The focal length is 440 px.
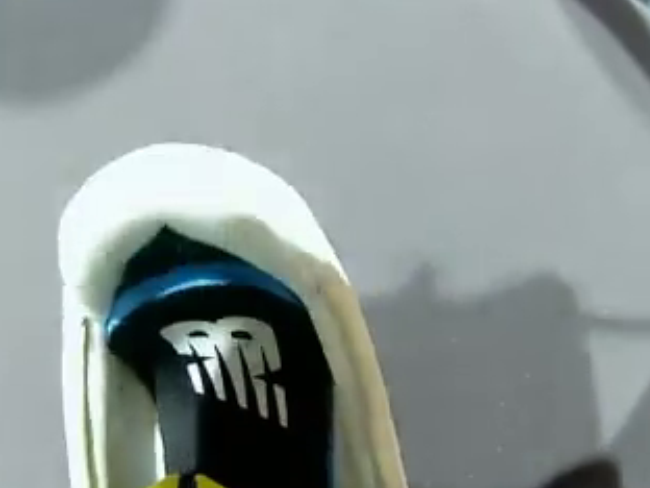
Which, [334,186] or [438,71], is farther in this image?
[438,71]

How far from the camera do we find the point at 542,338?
0.199 m

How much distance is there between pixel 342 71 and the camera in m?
0.217

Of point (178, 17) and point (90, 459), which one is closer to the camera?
point (90, 459)

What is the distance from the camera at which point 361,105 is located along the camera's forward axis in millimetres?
213

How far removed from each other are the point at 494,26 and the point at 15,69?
0.951 feet

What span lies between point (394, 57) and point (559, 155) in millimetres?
106

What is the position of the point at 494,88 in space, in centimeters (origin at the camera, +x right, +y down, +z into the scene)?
(10.1, -9.0, 23.1)

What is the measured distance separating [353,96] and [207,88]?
7.1 cm

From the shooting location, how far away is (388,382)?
0.598ft

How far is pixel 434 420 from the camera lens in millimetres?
181

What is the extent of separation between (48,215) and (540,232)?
24.3 cm

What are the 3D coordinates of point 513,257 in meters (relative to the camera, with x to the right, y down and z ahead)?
(0.095, 0.003, 0.206)

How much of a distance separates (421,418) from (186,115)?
17.5cm

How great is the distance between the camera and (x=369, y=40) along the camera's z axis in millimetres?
225

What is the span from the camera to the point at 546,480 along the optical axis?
7.21 inches

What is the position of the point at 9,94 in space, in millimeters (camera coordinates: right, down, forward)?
(-166, -93, 191)

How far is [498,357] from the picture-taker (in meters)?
0.193

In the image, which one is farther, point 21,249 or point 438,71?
point 438,71

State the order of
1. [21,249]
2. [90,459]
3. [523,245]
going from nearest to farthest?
[90,459] < [21,249] < [523,245]

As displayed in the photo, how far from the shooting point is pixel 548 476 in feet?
0.603

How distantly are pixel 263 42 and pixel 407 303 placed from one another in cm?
14.8

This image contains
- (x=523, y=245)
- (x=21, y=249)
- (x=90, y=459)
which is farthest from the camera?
(x=523, y=245)
